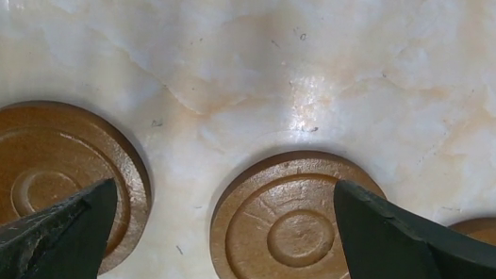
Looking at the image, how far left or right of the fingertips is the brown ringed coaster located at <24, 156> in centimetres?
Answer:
Left 10.6 centimeters
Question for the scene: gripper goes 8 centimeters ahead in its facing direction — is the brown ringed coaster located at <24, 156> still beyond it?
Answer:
No
